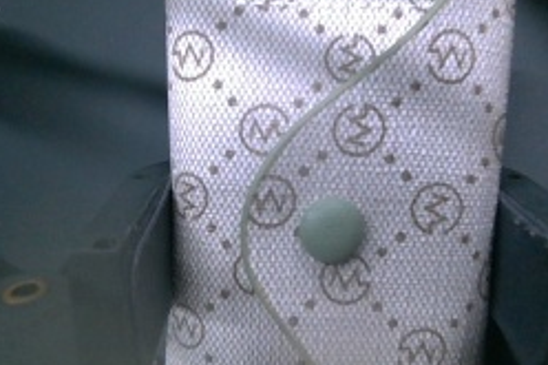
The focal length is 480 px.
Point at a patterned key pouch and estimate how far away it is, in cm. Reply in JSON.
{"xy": [341, 222], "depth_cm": 7.5}
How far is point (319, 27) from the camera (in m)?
0.074
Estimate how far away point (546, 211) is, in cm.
7.7
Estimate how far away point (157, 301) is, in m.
0.077
